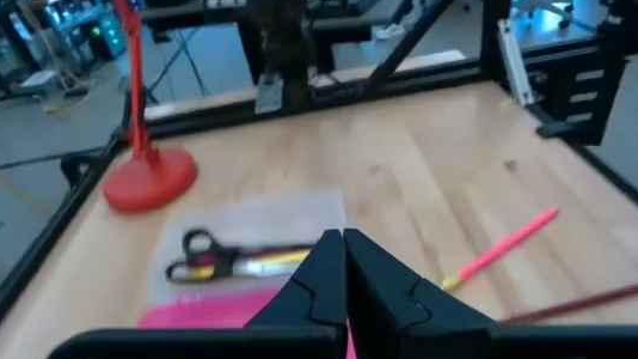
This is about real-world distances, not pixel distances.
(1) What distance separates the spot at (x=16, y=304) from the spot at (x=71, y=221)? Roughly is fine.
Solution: 15 cm.
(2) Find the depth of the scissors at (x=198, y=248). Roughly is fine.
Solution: 45 cm.
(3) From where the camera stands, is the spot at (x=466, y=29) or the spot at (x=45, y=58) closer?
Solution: The spot at (x=466, y=29).
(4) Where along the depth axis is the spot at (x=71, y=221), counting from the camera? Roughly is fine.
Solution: 58 cm.
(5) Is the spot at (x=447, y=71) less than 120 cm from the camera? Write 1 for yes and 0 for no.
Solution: 1
